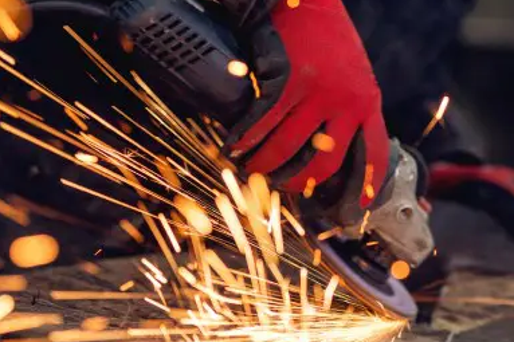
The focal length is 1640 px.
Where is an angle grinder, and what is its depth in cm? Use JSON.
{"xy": [226, 99], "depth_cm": 94.0}
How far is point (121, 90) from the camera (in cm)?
108.9
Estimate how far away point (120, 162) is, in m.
1.115
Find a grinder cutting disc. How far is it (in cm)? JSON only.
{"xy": [367, 276], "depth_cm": 102.8}
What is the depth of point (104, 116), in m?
1.103
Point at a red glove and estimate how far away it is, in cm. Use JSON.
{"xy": [312, 94], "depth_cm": 94.1}
